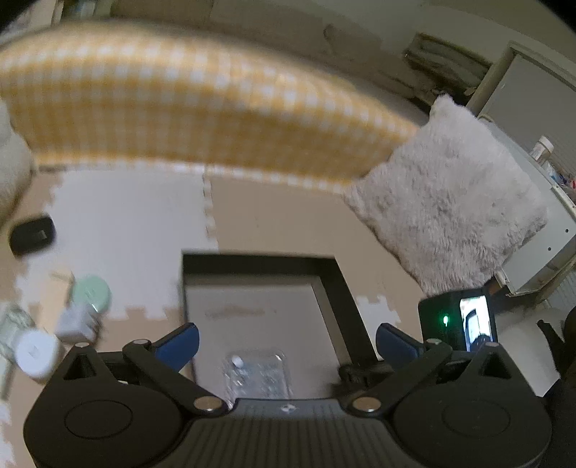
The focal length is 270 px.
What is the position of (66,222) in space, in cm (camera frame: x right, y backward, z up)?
(-33.4, -30.1, 6.1)

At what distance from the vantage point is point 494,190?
391 mm

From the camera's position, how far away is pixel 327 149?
0.503 meters

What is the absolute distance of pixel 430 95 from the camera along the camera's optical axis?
1500mm

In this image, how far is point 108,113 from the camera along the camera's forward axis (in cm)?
31.3

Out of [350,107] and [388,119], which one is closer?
[350,107]

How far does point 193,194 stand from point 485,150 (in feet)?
1.892

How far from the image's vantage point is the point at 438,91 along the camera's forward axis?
148.1 centimetres

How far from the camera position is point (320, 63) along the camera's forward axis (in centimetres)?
122.0

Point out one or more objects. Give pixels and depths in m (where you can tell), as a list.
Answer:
- white block (74,324): 0.201 m
- white cylinder (38,355)
- yellow checked cushion (180,108): 0.348 m
- fluffy white pillow (450,202): 0.438 m

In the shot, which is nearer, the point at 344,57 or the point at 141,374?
the point at 141,374

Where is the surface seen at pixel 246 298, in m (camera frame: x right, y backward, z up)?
(-0.054, -0.348, -0.048)

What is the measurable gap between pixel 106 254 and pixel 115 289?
0.058 metres

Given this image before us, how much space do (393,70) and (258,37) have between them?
99.2 cm

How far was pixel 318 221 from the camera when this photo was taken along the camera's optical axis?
1.723 feet

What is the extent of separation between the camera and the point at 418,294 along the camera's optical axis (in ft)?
1.651

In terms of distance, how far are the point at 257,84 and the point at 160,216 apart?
26.1 cm

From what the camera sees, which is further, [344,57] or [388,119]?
[344,57]
